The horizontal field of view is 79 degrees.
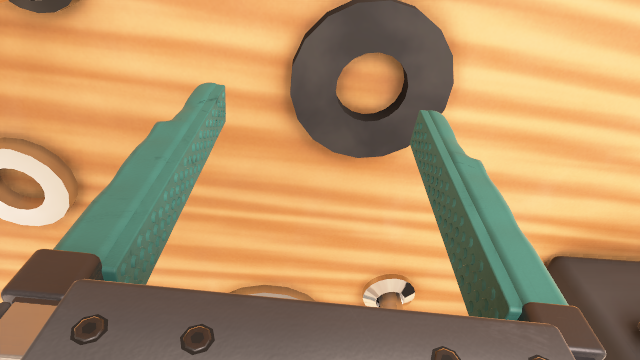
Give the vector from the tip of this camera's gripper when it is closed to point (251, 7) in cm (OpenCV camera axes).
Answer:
(-3.5, -5.9, 2.9)

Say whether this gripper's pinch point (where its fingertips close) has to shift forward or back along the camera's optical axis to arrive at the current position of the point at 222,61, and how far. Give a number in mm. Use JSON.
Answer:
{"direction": "forward", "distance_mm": 44}

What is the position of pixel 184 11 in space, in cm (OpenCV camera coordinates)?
(-6.8, -8.5, 19.5)

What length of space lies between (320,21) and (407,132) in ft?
0.265

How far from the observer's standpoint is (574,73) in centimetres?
22.4

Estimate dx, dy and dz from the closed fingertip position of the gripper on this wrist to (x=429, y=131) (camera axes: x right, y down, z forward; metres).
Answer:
(0.041, 0.009, -0.019)

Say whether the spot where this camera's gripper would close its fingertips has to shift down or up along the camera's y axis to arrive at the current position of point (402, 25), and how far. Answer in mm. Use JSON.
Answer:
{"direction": "up", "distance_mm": 50}

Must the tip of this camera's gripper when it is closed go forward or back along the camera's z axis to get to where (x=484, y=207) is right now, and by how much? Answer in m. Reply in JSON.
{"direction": "back", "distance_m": 0.057}

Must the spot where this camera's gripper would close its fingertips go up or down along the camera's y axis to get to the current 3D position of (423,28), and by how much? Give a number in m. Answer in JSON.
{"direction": "up", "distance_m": 0.049}

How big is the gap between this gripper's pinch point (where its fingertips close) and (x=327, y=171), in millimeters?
92

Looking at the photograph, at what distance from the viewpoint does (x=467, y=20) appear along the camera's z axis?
204 mm

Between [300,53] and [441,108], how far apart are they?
8.6 centimetres

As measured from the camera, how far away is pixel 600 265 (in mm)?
304

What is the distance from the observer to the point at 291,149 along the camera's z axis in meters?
0.244

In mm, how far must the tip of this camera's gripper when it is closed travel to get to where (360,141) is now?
70

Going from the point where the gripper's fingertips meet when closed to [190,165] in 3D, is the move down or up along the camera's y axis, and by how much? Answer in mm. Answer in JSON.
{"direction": "down", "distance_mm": 23}

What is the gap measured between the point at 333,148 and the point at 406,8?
0.281 feet

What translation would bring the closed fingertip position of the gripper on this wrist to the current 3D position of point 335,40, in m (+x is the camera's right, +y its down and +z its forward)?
(0.007, -0.043, 0.031)

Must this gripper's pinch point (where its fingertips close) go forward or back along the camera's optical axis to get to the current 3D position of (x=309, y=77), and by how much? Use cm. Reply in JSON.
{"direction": "forward", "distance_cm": 4.2}

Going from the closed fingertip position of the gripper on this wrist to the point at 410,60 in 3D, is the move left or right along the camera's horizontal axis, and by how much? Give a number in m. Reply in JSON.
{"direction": "right", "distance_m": 0.047}
